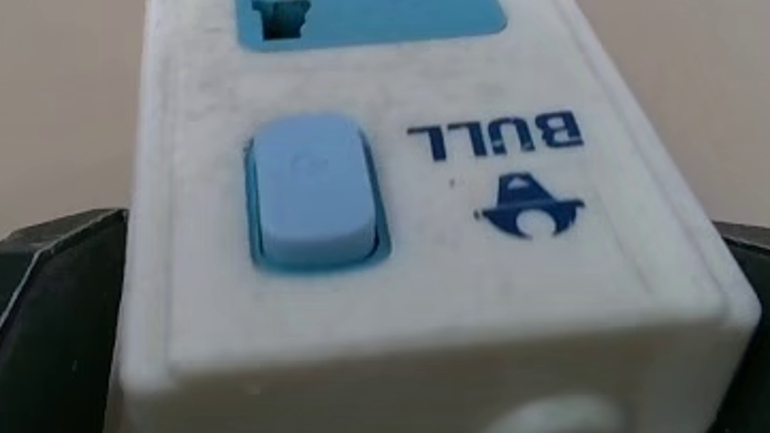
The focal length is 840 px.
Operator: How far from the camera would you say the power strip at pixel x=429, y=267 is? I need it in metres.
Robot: 0.073 m.
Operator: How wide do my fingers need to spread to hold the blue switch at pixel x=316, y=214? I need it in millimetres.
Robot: 11 mm
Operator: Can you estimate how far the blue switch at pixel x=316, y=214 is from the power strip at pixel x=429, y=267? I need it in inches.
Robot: It comes to 0.4 in.
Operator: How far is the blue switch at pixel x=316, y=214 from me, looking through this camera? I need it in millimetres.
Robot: About 74 mm from the camera.
